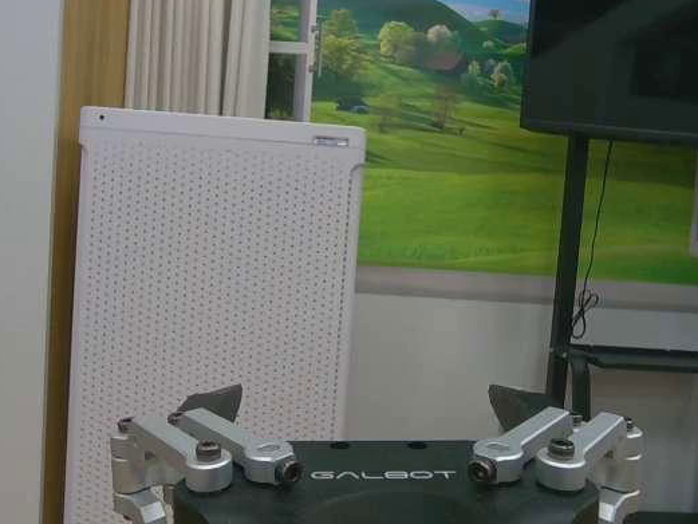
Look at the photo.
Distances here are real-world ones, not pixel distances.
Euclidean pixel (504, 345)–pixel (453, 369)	0.17 meters
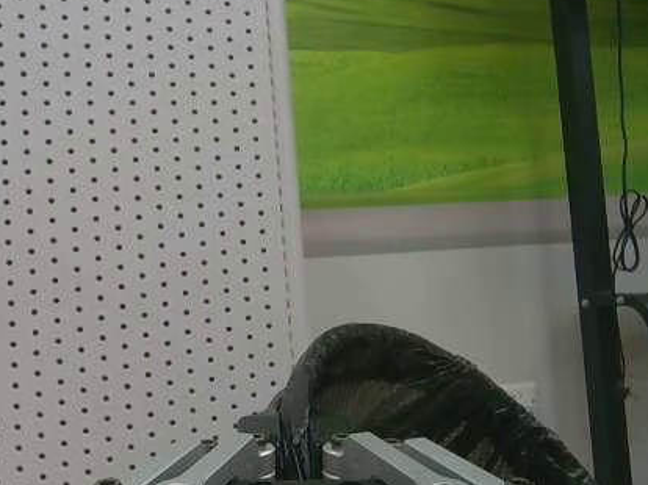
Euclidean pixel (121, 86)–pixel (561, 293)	0.97 meters
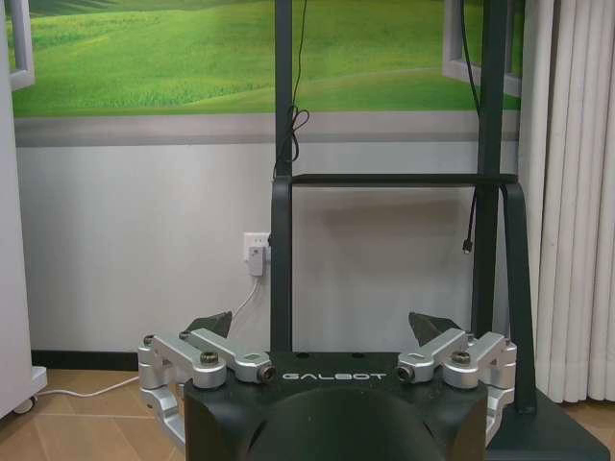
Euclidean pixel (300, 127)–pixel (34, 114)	0.78 meters
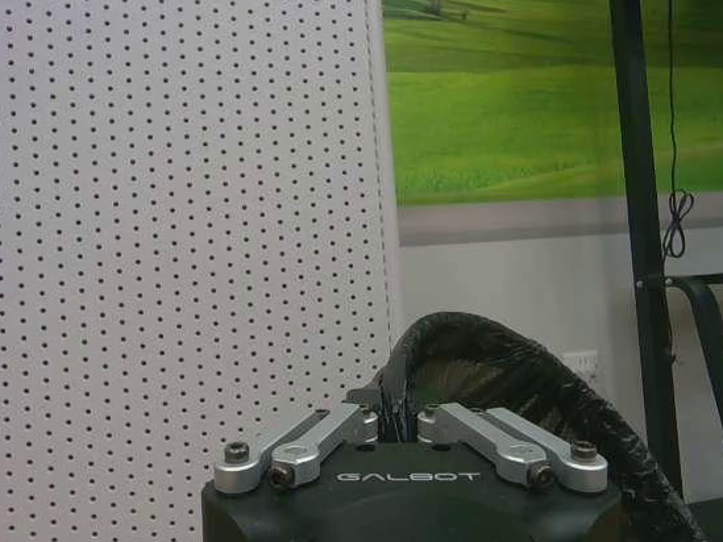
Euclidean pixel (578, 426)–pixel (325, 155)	0.35 meters
